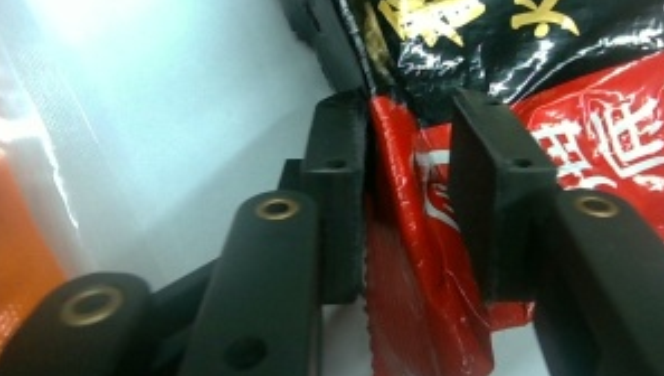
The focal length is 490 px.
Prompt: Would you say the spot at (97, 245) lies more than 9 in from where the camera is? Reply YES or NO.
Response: NO

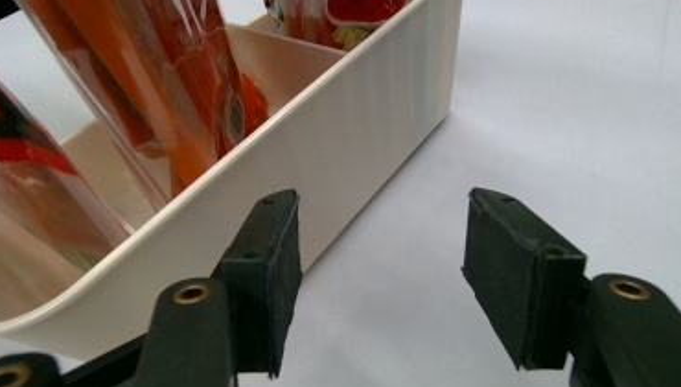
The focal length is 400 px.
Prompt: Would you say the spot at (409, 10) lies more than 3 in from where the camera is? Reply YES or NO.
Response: YES

